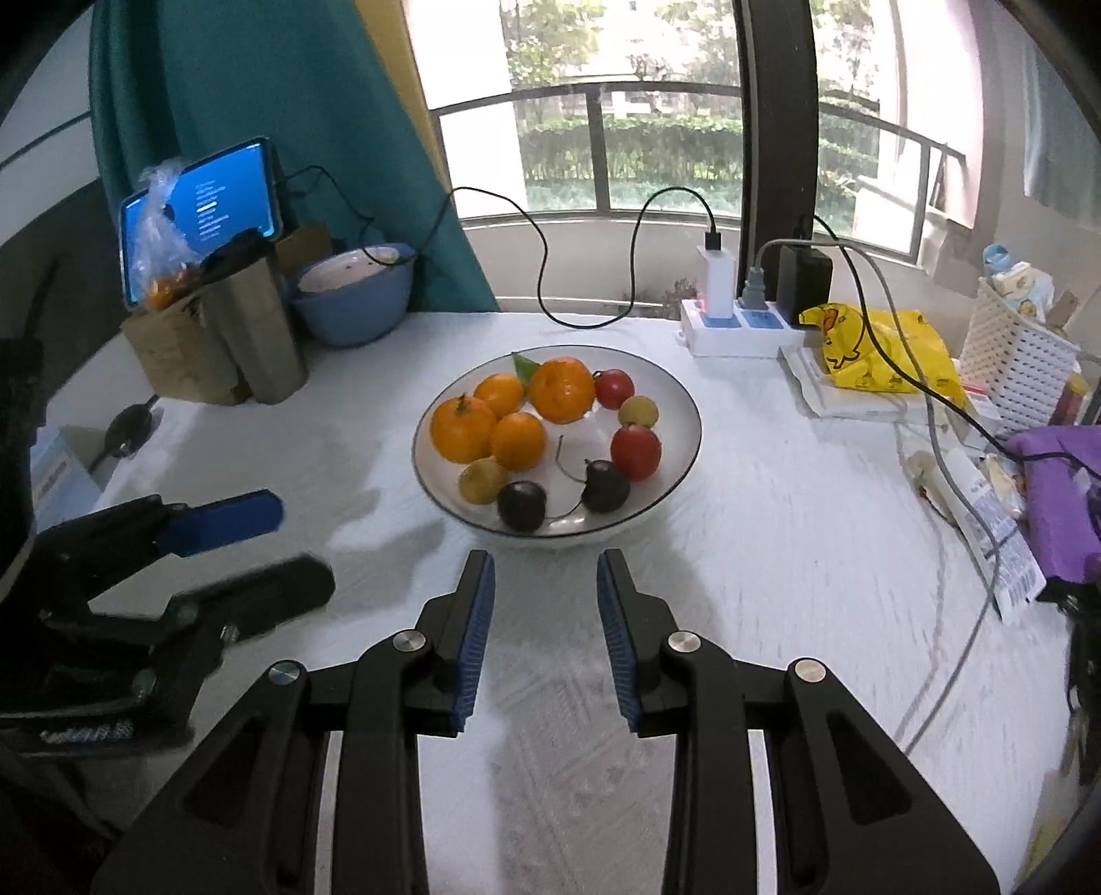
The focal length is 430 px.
Since the red tomato at x=636, y=449 won't move, the yellow bag at x=854, y=365 must go to the left in the image to meet it.
In the frame, the yellow bag at x=854, y=365 relative to the small yellow-green fruit at x=640, y=408 is on the right.
To place the plate at x=586, y=439 at the yellow bag at x=854, y=365, the robot would have to move it horizontally to the right in the image.
